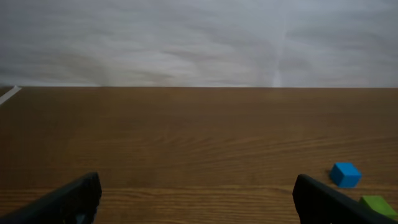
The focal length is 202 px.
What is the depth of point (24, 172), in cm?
32.7
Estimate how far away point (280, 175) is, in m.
0.330
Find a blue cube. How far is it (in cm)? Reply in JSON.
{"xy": [345, 174], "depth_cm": 29.9}
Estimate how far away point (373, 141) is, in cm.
41.2
